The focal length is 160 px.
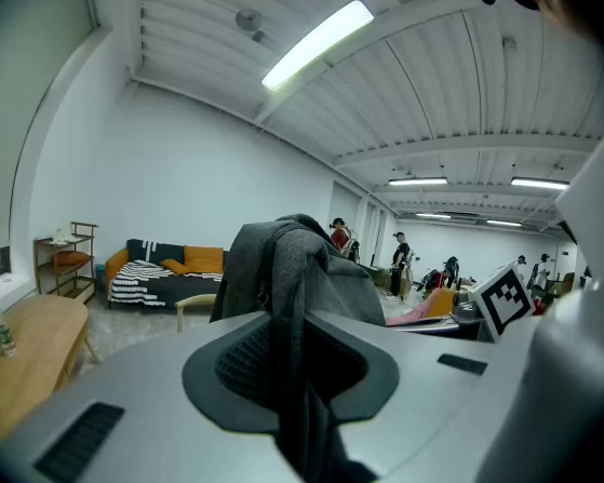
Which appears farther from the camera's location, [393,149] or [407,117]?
[393,149]

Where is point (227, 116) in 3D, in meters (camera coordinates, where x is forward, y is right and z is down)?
(2.520, -1.442, -2.482)

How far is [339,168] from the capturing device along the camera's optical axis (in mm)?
4489

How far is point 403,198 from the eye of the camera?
620.1 centimetres

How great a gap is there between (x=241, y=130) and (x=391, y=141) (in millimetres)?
3229

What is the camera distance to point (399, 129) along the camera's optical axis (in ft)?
8.51

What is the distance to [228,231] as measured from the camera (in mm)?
2947

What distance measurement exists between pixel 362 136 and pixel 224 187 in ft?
10.29

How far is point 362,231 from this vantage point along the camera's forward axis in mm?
6112

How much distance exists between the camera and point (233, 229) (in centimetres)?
301.0

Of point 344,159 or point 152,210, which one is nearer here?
point 152,210

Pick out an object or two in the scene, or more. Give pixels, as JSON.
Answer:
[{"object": "grey fabric", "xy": [296, 281]}]

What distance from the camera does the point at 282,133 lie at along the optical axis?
3124 mm

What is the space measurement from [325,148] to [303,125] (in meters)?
1.04

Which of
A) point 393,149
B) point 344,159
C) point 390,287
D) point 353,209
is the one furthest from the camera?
point 353,209

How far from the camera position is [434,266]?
6.39 m

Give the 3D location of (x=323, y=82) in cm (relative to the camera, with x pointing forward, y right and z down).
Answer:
(186.3, 37.8, -240.5)

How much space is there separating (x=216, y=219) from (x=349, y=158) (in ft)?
11.88
